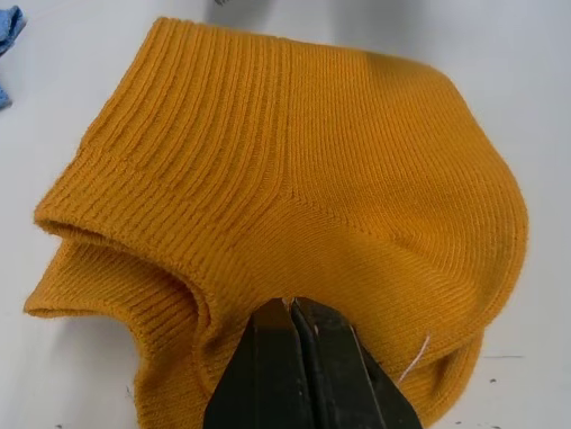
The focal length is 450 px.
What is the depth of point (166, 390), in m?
0.089
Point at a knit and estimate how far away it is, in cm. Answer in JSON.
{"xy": [252, 169], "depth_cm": 10.9}
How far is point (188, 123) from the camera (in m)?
0.106
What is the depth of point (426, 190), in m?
0.106
